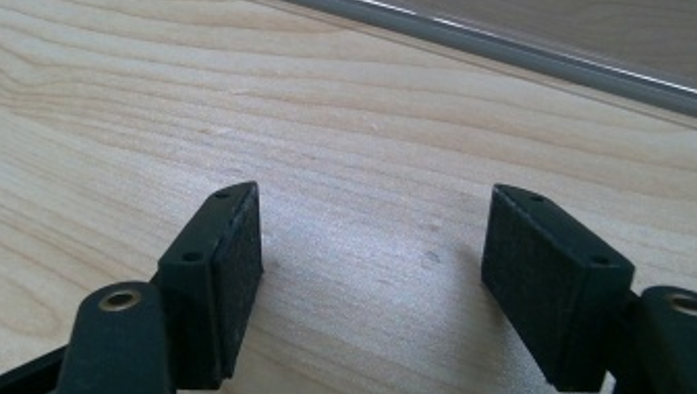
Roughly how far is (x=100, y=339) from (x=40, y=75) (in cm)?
11.7

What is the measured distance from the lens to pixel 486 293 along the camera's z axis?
10.4 centimetres

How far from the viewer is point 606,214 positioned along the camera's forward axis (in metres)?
0.115

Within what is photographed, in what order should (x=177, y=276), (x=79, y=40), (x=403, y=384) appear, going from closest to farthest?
(x=177, y=276), (x=403, y=384), (x=79, y=40)

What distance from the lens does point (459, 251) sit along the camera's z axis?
4.29 inches

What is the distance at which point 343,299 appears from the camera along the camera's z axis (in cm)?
10.2

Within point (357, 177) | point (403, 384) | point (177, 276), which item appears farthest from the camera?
point (357, 177)

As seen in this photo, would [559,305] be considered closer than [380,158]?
Yes

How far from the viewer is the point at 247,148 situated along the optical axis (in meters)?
0.123

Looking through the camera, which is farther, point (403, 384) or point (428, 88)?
point (428, 88)

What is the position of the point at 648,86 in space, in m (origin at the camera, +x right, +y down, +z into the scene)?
(0.089, -0.033, 0.135)

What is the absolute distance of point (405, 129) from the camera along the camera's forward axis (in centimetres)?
12.7

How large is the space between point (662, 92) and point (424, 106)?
0.071m

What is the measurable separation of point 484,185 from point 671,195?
48 millimetres

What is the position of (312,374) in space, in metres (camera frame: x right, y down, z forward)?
(-0.008, 0.037, 0.094)

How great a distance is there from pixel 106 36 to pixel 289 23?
60mm

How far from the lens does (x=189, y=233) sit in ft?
0.234

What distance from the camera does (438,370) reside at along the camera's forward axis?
95 mm

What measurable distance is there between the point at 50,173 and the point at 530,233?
11.8cm

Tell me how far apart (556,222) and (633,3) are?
0.121 metres

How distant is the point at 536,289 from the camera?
0.076m

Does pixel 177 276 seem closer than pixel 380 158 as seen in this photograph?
Yes

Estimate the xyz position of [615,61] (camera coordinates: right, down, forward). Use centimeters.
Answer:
(8.2, -4.2, 14.0)
